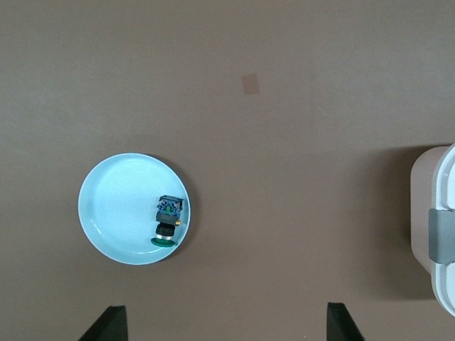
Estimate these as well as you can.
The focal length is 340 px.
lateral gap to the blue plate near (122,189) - Left 20.3 centimeters
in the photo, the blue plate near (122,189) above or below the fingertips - Above
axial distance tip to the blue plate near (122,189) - 39.9 centimeters
